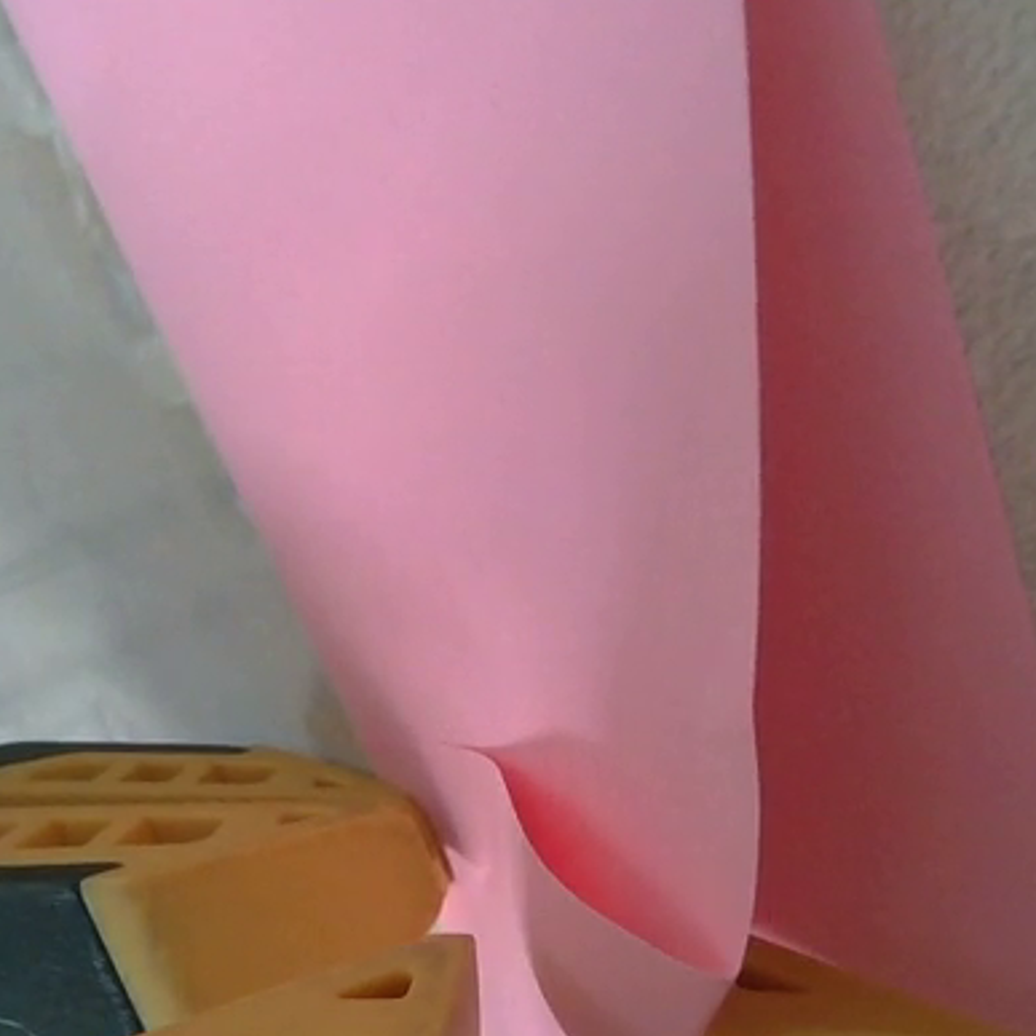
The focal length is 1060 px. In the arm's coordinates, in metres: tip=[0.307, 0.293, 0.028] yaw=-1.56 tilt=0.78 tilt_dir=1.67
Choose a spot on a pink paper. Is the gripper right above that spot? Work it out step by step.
Pink paper: at (429, 207)
Spot straight below the gripper: (579, 974)
Error right in the image ≈ -0.032 m
Error up in the image ≈ 0.059 m
Image right, in the arm's axes = (cos(yaw), sin(yaw)) = (cos(-1.56), sin(-1.56)) = (0.011, -1.000)
Image up, in the arm's axes = (-sin(yaw), cos(yaw)) = (1.000, 0.011)
Move = error right × image right + error up × image up = -0.032 × (0.011, -1.000) + 0.059 × (1.000, 0.011) = (0.059, 0.033) m
New position = tip + move = (0.307, 0.293) + (0.059, 0.033) = (0.366, 0.326) m
Length of the move = √(0.059² + 0.033²) = 0.068 m
Lined up (within 0.02 m)? 0.068 ≥ 0.02, so no
